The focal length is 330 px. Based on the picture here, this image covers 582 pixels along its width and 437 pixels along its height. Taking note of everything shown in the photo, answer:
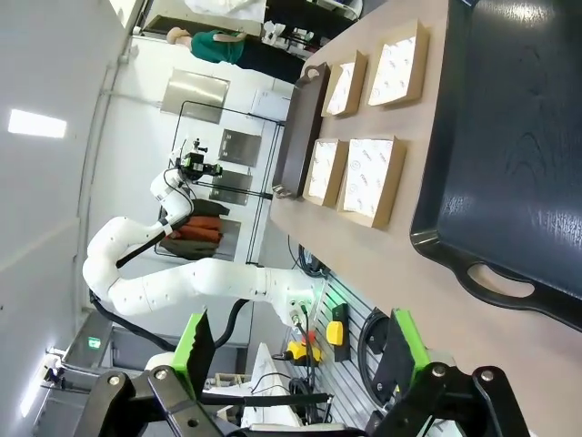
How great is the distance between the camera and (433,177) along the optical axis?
0.384 meters

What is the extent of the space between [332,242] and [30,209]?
2894mm

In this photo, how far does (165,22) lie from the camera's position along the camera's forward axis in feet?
12.627

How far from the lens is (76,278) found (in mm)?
3726

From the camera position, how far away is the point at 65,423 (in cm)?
227.4

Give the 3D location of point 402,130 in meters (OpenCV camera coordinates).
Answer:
(0.177, -0.153, 0.494)

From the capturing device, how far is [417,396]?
0.078m

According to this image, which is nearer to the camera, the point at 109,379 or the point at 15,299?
the point at 109,379

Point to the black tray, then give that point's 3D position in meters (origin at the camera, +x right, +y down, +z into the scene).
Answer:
(509, 137), at (0.231, -0.093, 0.287)

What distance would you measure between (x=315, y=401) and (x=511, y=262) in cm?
56.3

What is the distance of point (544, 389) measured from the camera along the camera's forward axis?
0.675ft

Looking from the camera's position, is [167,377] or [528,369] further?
[528,369]

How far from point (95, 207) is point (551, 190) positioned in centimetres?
464.2

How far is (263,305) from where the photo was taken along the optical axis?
4096mm

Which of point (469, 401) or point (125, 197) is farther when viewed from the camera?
point (125, 197)

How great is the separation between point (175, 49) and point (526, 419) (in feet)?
15.428

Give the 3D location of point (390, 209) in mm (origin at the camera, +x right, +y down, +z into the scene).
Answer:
(154, -26, 499)

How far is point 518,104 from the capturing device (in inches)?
10.81
